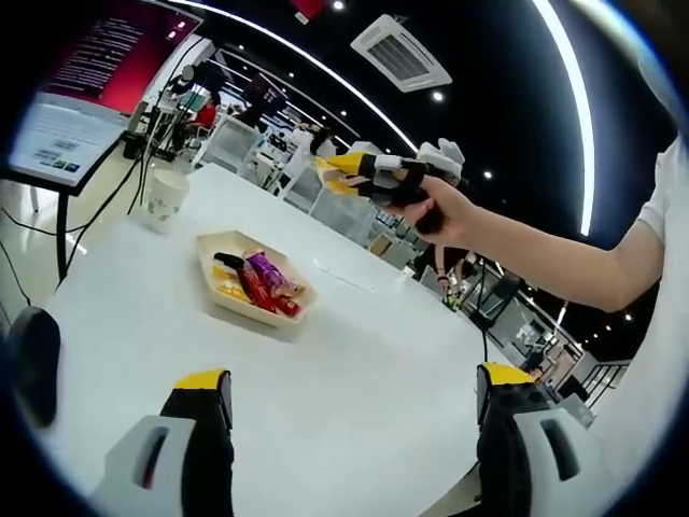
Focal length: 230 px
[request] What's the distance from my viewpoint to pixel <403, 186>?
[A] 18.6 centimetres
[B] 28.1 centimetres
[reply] B
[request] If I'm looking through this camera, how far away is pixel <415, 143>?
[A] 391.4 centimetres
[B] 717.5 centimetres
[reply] A
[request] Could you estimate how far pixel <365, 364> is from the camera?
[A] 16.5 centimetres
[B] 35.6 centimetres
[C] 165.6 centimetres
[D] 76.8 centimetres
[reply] B
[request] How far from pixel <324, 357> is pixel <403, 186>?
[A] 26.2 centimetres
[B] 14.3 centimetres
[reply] A
